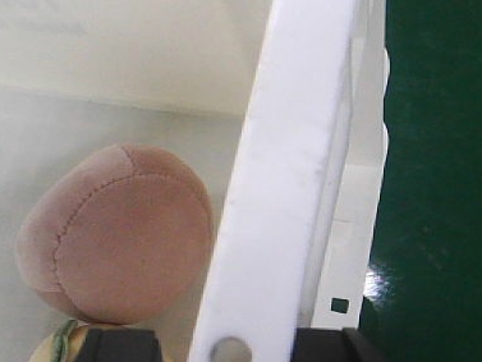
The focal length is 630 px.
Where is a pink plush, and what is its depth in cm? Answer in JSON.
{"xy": [116, 238], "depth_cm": 28.3}
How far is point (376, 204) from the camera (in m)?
0.339
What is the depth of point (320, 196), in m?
0.105
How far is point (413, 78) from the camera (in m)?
0.452
